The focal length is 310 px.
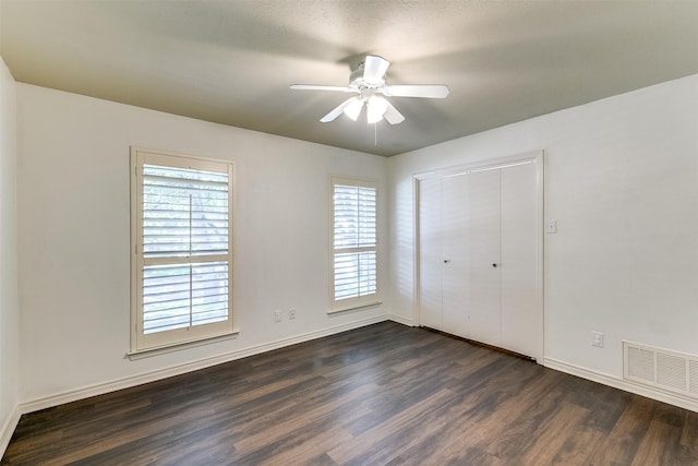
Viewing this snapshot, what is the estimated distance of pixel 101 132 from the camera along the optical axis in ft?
8.38

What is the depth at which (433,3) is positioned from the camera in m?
1.50

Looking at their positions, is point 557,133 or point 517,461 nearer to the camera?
point 517,461

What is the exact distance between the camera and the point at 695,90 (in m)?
2.24

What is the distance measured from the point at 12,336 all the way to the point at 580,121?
468 cm

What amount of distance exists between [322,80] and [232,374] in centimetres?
264

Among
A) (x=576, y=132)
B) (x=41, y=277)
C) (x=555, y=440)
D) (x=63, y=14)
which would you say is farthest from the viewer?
(x=576, y=132)

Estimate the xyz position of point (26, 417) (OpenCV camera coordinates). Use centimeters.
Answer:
(-227, 130, 221)

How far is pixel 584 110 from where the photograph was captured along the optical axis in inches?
108

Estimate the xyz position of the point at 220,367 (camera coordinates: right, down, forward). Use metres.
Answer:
(-1.25, 1.31, 3.06)

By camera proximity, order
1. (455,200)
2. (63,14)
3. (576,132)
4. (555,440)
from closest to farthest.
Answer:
(63,14) < (555,440) < (576,132) < (455,200)

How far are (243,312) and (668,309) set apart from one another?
362 cm

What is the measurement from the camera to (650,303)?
2.43 metres

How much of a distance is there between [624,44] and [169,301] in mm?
3755

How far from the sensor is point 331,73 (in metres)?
2.16

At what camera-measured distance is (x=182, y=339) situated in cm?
290

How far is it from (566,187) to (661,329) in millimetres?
1306

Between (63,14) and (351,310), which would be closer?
(63,14)

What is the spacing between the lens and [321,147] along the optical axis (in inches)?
153

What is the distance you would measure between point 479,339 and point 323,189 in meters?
2.56

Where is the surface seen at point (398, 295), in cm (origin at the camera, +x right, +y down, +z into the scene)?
(71, 89, 450)

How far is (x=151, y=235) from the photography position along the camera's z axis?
2.70 m

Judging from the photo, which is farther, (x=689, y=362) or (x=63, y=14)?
(x=689, y=362)
